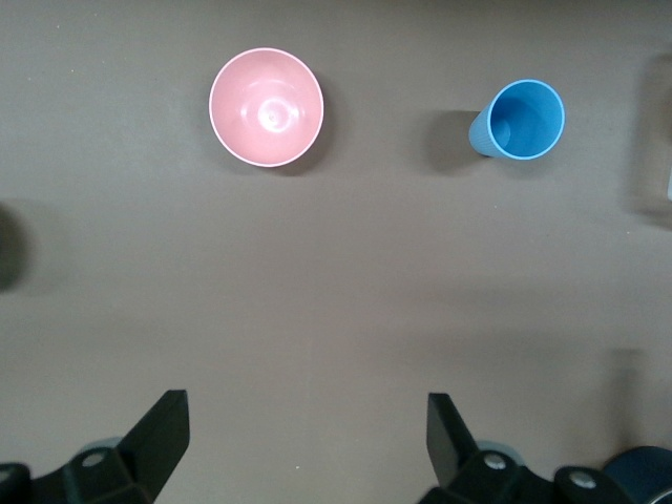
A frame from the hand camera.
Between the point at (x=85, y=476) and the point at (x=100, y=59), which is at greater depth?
The point at (x=100, y=59)

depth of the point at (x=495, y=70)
0.523 m

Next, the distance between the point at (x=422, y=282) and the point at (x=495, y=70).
0.294 m

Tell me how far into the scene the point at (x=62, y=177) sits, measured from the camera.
0.543 m

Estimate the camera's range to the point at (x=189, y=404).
0.589 m

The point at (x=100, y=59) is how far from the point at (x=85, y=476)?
0.577 m

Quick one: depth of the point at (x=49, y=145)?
0.536 m

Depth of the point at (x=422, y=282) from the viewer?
0.563 m

